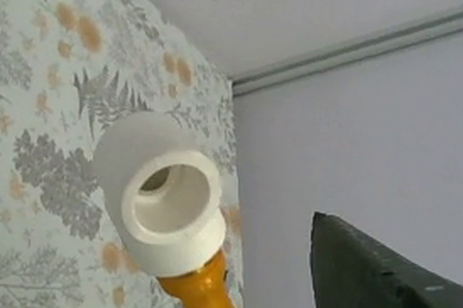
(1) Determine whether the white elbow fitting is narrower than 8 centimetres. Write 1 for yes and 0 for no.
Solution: 1
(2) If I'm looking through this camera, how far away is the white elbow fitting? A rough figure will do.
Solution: I'd say 22 centimetres.
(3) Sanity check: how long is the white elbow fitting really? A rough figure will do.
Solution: Probably 6 centimetres.
